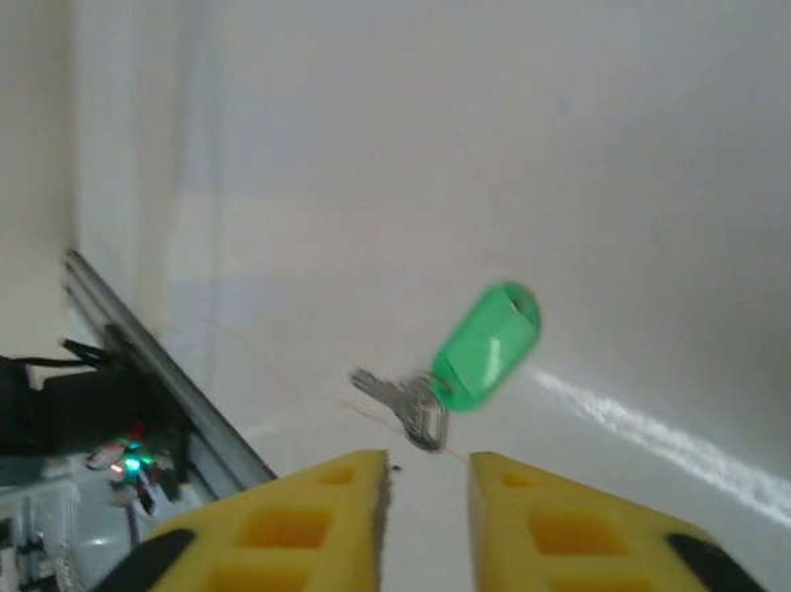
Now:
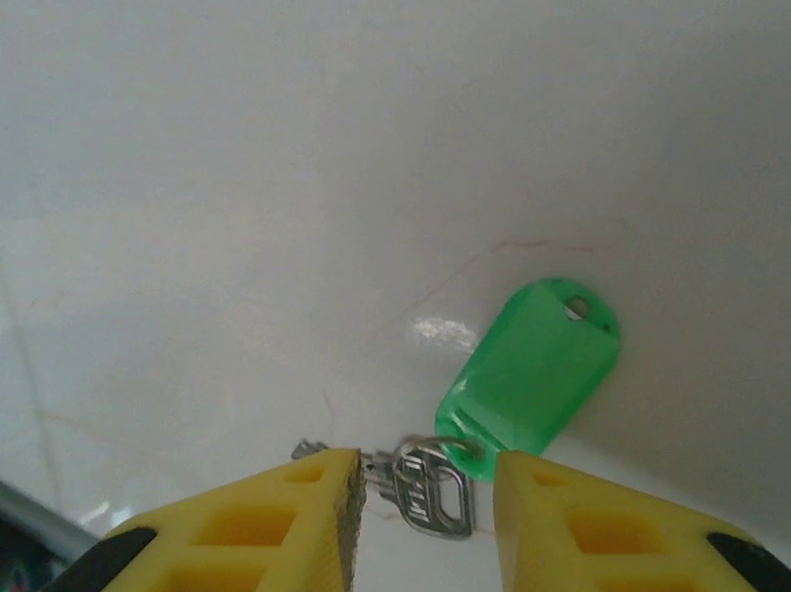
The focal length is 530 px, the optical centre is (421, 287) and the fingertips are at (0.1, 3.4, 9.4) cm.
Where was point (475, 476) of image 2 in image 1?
[448, 408]
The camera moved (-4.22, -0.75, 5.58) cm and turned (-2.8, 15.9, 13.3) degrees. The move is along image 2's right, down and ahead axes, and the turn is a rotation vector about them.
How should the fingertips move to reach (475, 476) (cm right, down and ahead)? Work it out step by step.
In image 1: (448, 408)
Lens distortion: small
Without the rotation = (448, 408) rotated by (2.8, -15.9, -13.3) degrees = (325, 391)
Parallax in x = 325 - 475 = -150 px
Pixels from centre = 325 - 421 = -96 px
Depth = (focal length × move right - pixels from centre × move ahead) / parallax = (530 × (-4.22) - (-96) × 5.58) / (-150) = (-2236.6 - (-535.68)) / (-150) = -1700.92 / (-150) = 11.3 cm
Right of the camera = (x - centre x) × depth / focal length = (475 - 421) × 11.3 / 530 = 1.2 cm
Down from the camera = (y - centre y) × depth / focal length = (476 - 287) × 11.3 / 530 = 4.0 cm
From the fingertips = (right, down, depth) - fingertips = (1.2, 4.0, 11.3) - (0.1, 3.4, 9.4) = (1.1, 0.6, 1.9) cm
Between the fingers? maybe
